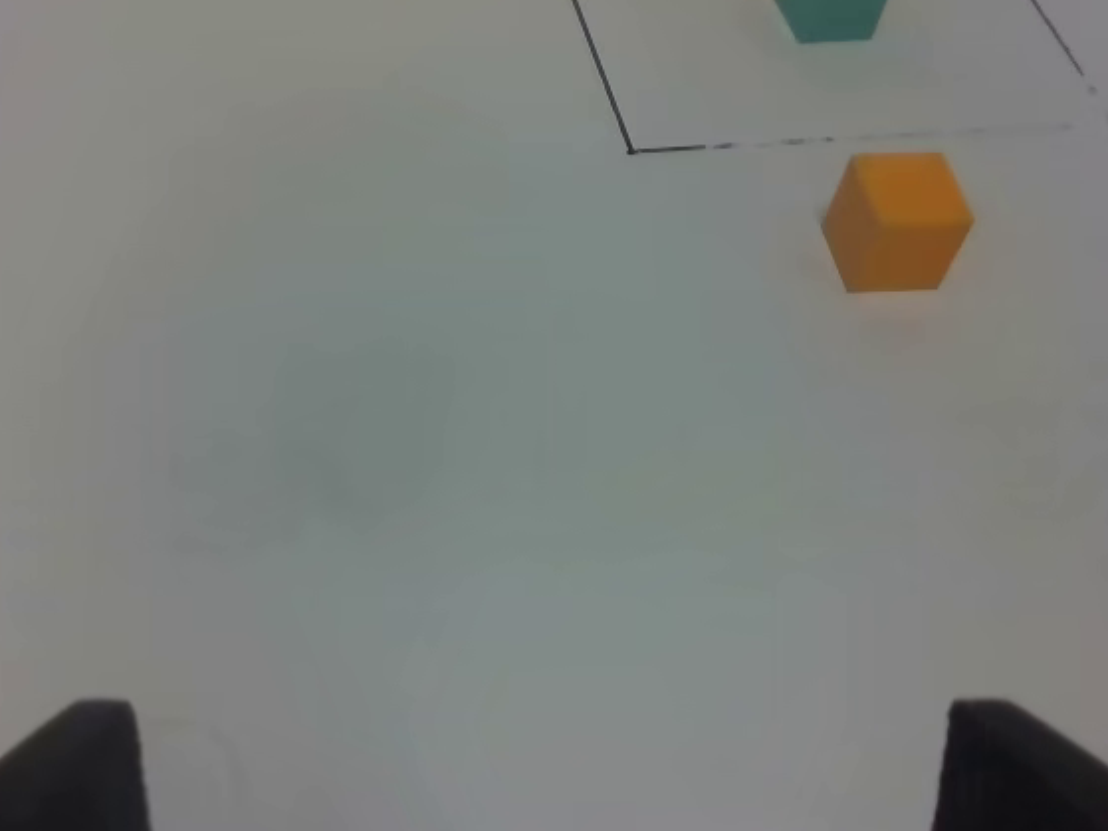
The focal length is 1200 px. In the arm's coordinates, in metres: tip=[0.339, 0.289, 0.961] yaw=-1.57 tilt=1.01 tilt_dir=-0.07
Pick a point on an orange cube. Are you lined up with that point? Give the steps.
Orange cube: at (898, 219)
Spot straight below the gripper: below the picture
Gap right in the picture ~ 0.168 m
Gap up in the picture ~ 0.291 m
Picture right, in the arm's axes = (cos(yaw), sin(yaw)) = (cos(-1.57), sin(-1.57)) = (0.001, -1.000)
Picture up, in the arm's axes = (-sin(yaw), cos(yaw)) = (1.000, 0.001)
Move = gap right * picture right + gap up * picture up = 0.168 * (0.001, -1.000) + 0.291 * (1.000, 0.001) = (0.291, -0.168) m
Target = tip + move = (0.339, 0.289) + (0.291, -0.168) = (0.630, 0.121) m
Distance to move = sqrt(0.291**2 + (-0.168)**2) = 0.336 m
Lined up (within 0.02 m)? 0.336 >= 0.02, so no
